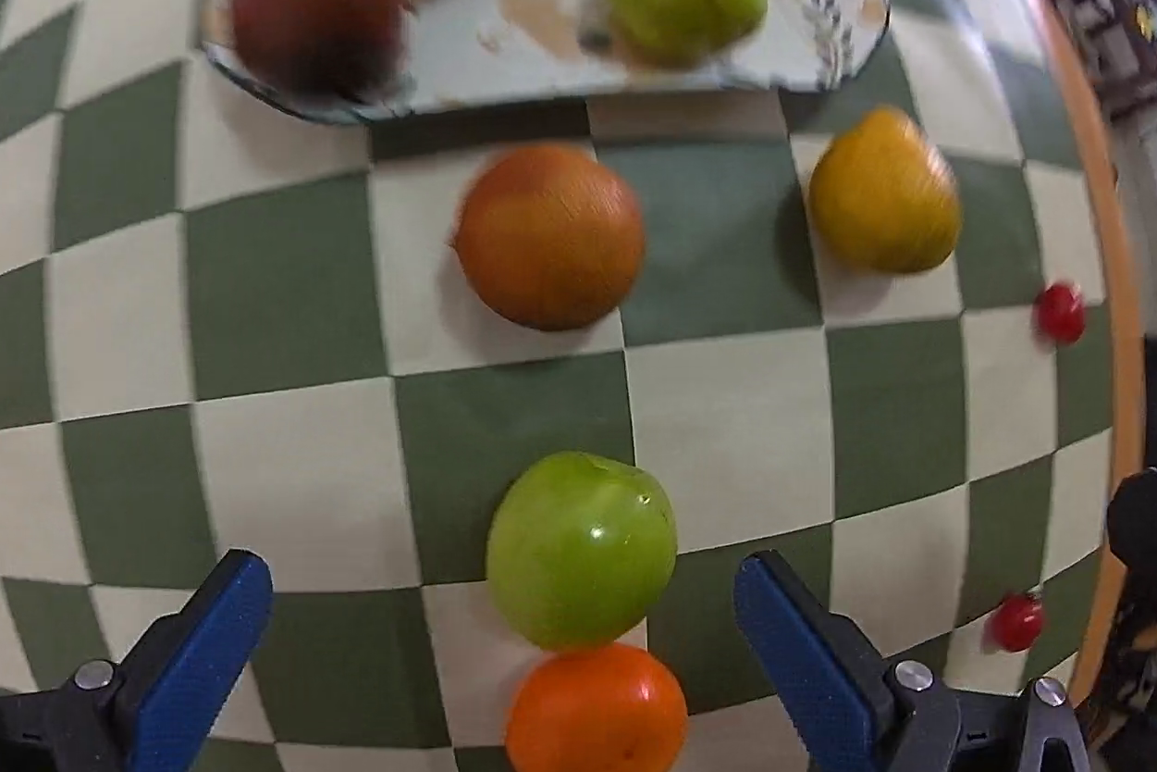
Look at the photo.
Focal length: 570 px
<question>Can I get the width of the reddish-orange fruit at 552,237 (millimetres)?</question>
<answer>Maybe 52 mm.</answer>
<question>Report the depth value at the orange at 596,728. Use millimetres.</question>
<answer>Approximately 152 mm.</answer>
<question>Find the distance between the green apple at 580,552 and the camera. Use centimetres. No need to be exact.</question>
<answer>Somewhere near 14 cm.</answer>
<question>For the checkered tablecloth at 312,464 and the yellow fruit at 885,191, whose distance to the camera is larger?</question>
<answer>The checkered tablecloth is further away.</answer>
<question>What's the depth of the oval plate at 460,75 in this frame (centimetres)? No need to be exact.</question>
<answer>18 cm.</answer>
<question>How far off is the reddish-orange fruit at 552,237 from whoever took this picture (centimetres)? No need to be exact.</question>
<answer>The depth is 14 cm.</answer>
